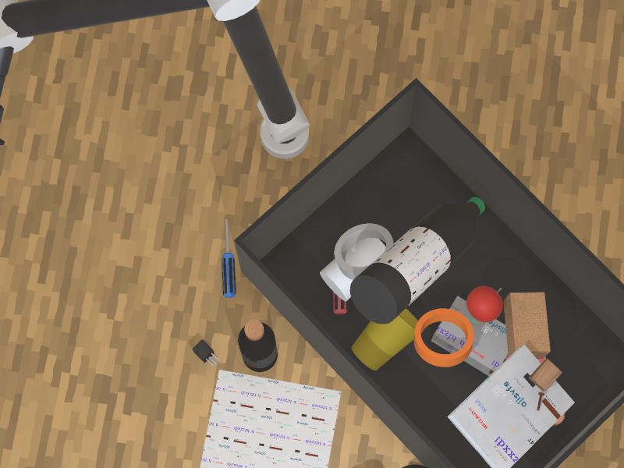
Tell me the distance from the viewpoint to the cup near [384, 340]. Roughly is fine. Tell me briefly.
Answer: Estimated at 2.5 m.
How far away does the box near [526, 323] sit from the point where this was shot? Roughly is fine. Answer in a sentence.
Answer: I'd estimate 2.5 m.
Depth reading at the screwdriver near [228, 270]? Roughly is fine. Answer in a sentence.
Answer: I'd estimate 2.6 m.
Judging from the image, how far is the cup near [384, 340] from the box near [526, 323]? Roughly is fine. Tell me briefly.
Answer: Looks like 0.2 m.
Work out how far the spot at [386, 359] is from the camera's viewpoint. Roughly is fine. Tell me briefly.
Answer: Approximately 2.5 m.
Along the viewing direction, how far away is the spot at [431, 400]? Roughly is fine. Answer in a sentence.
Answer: It's roughly 2.6 m from the lens.
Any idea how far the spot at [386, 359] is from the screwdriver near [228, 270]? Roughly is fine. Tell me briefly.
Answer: Estimated: 0.3 m.
